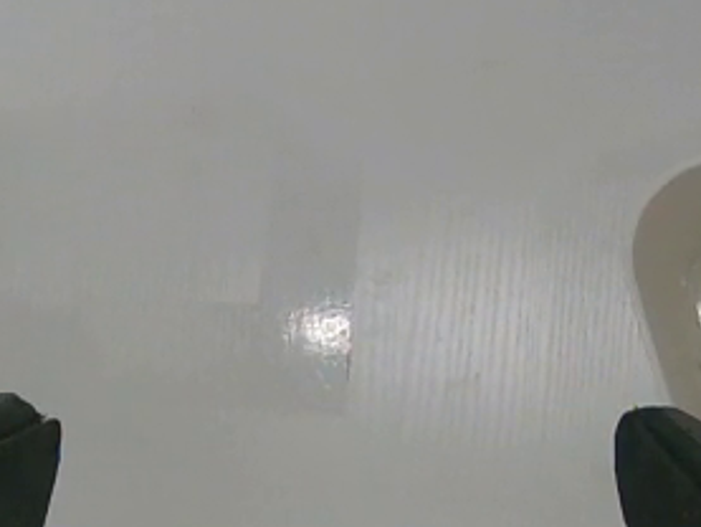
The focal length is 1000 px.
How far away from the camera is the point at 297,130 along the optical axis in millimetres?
465

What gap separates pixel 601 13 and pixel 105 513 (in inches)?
12.47

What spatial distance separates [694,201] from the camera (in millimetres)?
344

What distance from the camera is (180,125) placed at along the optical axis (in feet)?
1.61

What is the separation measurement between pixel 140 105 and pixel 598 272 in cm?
24.5

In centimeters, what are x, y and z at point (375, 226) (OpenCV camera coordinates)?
(1.1, -1.6, 44.0)

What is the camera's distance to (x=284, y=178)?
0.46 metres

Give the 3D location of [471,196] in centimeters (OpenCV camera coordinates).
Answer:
(5.2, -2.8, 42.6)

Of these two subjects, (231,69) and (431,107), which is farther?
(231,69)

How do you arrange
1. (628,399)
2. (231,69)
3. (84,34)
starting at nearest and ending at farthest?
(628,399) < (231,69) < (84,34)

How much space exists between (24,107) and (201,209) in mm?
131

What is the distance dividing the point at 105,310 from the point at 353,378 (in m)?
0.14

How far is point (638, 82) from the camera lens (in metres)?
0.41

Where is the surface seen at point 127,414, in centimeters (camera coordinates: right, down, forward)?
(-10.6, 7.2, 46.8)

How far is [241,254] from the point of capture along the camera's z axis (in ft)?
1.52

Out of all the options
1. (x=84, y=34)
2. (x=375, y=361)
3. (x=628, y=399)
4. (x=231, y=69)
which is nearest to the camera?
(x=628, y=399)

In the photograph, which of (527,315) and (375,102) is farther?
(375,102)

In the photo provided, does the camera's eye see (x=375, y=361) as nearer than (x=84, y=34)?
Yes

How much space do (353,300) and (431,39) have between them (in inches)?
4.83

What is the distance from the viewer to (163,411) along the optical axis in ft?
1.51

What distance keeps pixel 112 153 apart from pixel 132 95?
1.24 inches

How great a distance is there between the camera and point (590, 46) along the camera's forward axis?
42.0cm

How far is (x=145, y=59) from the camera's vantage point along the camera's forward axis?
50.7cm
